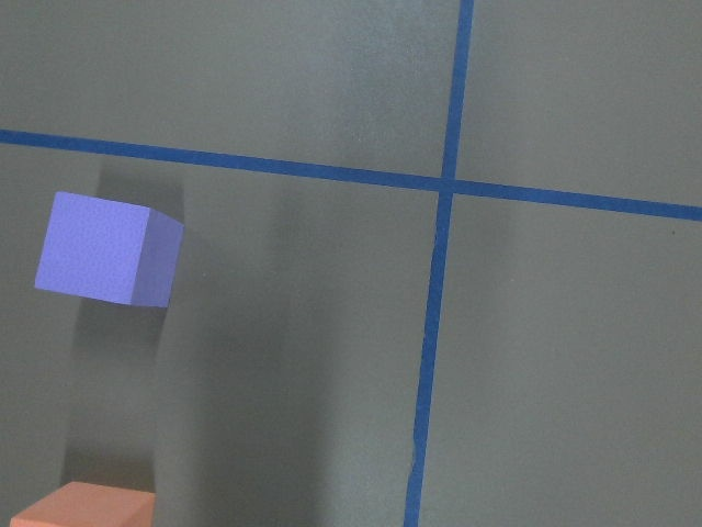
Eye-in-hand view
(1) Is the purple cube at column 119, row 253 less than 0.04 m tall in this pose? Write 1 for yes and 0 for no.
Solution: 0
